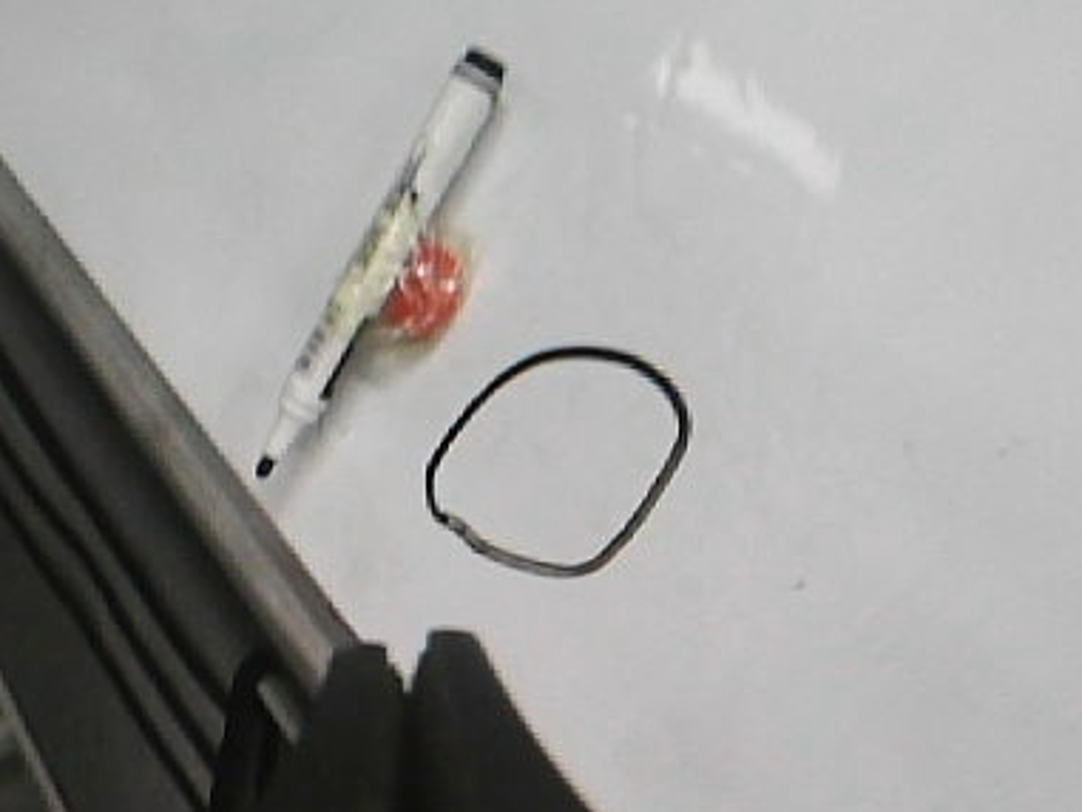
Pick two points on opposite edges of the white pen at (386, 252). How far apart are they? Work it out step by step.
Physical size ≈ 14.0 cm
Endpoints: (265, 475), (492, 58)
Size in pixels = √((492 - 265)² + (475 - 58)²) = 475 px
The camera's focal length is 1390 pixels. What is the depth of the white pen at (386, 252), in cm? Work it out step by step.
Depth = focal length × physical size / size in pixels = 1390 × 14.0 / 475 = 41.0 cm
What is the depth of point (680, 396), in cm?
35.6
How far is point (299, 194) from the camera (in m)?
0.455
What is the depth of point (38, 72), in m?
0.559
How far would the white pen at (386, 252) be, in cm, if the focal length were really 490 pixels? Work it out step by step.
Depth = focal length × physical size / size in pixels = 490 × 14.0 / 475 = 14.4 cm
